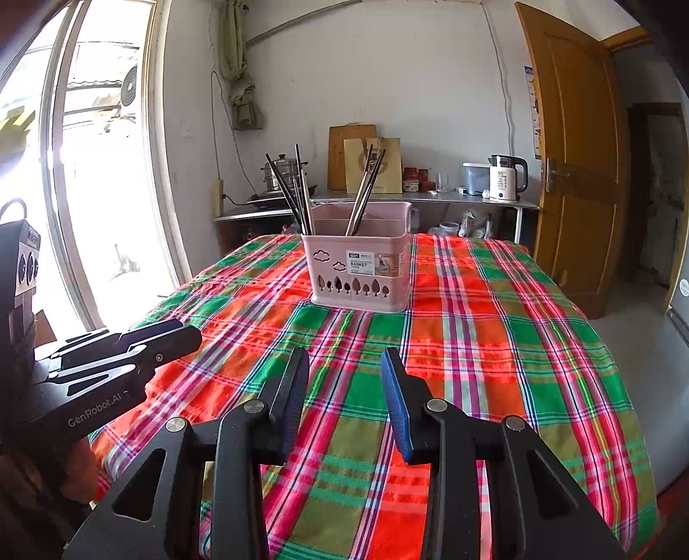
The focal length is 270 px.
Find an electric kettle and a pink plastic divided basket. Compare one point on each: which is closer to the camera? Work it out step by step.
Electric kettle: pixel (503, 166), depth ≈ 100.3 cm
Pink plastic divided basket: pixel (362, 271), depth ≈ 35.9 cm
Compare the depths: 35.9 < 100.3
Closer to the camera: pink plastic divided basket
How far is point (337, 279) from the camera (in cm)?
38.5
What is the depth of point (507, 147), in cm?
127.6
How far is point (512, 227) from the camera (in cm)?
129.2
